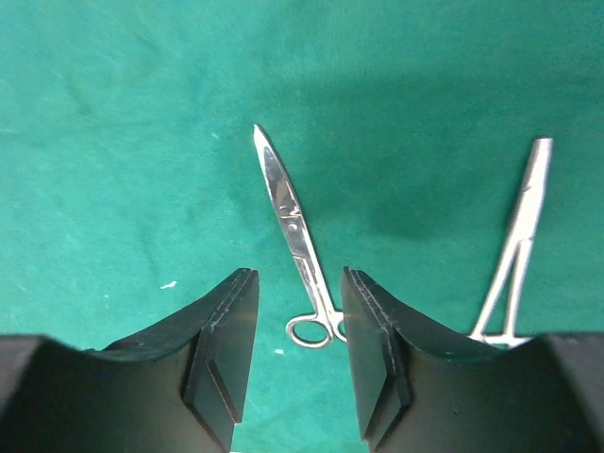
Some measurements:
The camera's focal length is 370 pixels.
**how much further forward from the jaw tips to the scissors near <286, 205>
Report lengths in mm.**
29 millimetres.

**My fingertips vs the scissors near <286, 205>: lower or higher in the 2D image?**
Lower.

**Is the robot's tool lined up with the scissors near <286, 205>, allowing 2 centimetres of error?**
Yes.

